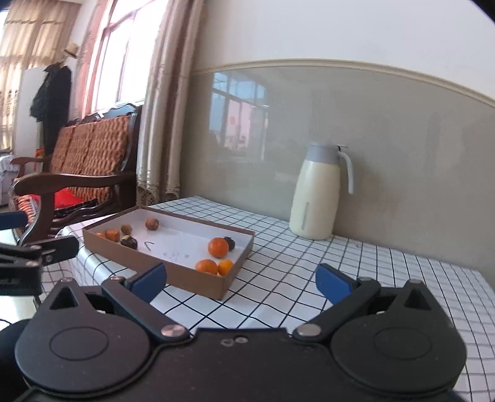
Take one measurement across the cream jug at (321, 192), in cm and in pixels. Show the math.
Real span: about 13.2 cm
Edges: (295, 185), (339, 197)
Apparent span = sqrt((339 - 295)^2 + (197 - 185)^2) = 46 px
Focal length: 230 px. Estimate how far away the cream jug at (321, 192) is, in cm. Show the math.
Distance = focal length * real span / apparent span = 230 * 13.2 / 46 = 66.0 cm
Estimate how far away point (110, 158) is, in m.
1.014
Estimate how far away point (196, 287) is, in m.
0.356
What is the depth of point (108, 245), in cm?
39.3
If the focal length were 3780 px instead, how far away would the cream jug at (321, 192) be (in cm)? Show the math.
Distance = focal length * real span / apparent span = 3780 * 13.2 / 46 = 1084.7 cm
